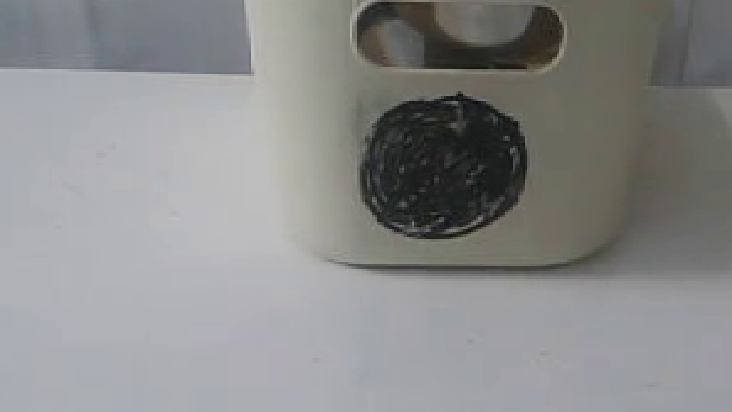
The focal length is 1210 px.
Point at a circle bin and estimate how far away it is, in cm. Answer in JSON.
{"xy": [407, 161], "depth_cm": 47.8}
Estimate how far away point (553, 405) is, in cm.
44.1
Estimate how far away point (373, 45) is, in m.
0.46
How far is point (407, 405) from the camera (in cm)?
43.8
